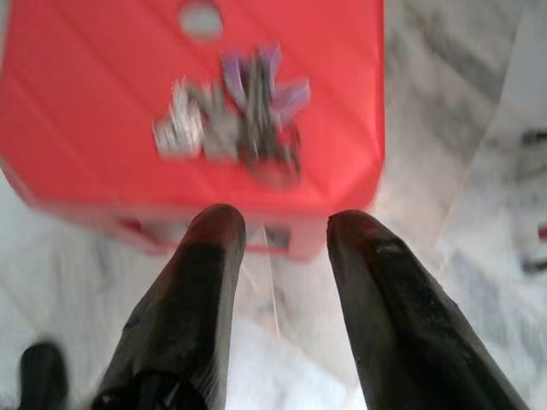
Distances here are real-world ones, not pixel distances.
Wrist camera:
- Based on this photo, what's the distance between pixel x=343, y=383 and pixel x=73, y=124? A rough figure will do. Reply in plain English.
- Estimated: 0.62m.
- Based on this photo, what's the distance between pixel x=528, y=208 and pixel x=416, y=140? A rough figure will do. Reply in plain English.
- Estimated: 0.27m.
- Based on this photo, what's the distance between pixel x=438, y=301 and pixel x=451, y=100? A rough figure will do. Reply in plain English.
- Estimated: 0.79m.
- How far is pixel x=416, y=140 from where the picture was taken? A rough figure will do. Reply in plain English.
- Somewhere near 0.72m.
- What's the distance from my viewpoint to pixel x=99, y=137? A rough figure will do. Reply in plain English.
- 0.22m, roughly.
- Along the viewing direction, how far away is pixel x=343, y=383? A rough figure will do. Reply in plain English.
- 0.63m.
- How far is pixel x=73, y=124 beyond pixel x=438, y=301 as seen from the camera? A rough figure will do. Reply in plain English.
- My estimate is 0.16m.
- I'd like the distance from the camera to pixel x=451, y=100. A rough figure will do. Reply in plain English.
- The depth is 0.73m.
